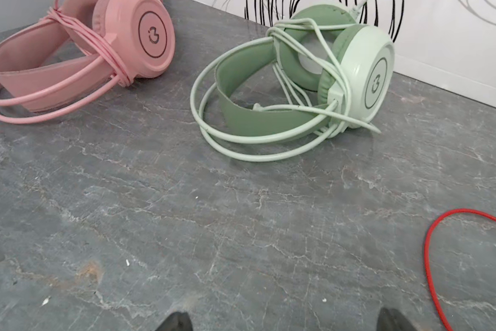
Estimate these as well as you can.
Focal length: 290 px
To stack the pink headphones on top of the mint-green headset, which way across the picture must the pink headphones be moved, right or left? right
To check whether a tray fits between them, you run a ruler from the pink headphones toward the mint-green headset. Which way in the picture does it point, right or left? right
